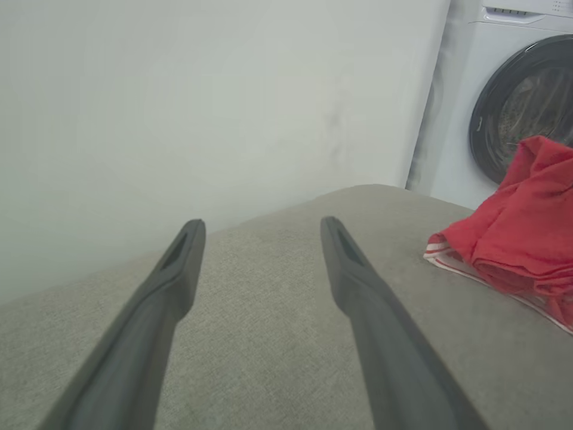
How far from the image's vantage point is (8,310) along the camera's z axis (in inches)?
10.13

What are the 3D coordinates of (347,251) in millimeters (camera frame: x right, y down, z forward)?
(18, 10, 87)

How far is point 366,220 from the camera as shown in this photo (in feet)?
1.502

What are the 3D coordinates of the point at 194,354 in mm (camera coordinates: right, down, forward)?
(-69, 105, 220)

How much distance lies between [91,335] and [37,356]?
37mm

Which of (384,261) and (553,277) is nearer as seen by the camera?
(553,277)

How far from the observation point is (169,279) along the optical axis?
7.9 centimetres

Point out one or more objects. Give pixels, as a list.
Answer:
- pale wall (134, 107)
- white washing machine (539, 89)
- garment (539, 239)

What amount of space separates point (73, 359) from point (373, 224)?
15.04 inches

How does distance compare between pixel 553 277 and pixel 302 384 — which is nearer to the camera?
pixel 302 384

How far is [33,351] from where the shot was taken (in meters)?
0.214

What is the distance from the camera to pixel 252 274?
1.037 feet

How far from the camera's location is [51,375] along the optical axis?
0.640 feet

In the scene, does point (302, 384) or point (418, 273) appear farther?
point (418, 273)

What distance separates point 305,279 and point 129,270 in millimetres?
195

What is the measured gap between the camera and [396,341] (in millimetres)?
62

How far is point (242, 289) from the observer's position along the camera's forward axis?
0.292 meters

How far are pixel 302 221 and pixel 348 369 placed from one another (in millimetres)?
253
